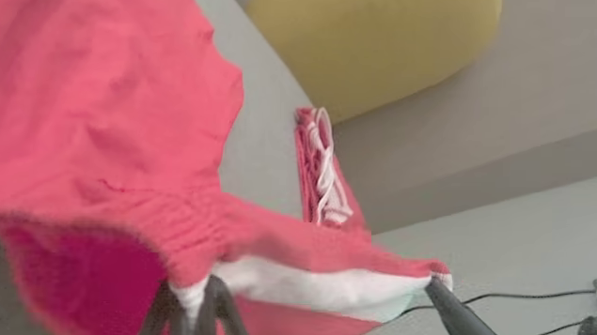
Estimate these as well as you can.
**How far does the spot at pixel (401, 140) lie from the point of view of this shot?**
1.050m

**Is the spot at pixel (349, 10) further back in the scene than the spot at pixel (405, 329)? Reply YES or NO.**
NO

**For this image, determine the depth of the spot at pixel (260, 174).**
0.431m

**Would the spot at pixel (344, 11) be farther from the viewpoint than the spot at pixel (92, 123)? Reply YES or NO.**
YES

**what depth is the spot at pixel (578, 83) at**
0.961m

